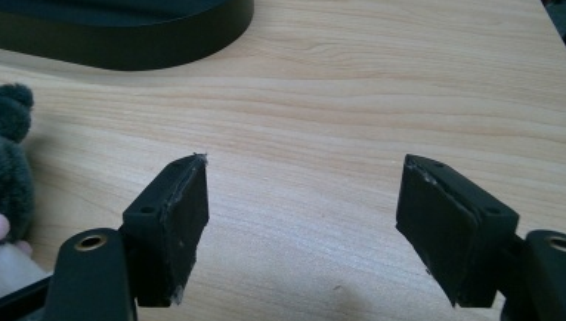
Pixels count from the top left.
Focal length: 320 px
* **pixel <132, 173> range from camera:** 0.152 m
* **pixel <118, 3> vs pixel <160, 93> closest:** Pixel <160, 93>
* **distance from camera to pixel <55, 9>:** 0.240 m
* **sensor-to-pixel <348, 98> distance:** 0.192 m
* **pixel <495, 258> observed depth:** 0.067 m
* **pixel <160, 93> / pixel <495, 258> distance:** 0.178 m
* **camera range to pixel <321, 39>:** 0.230 m
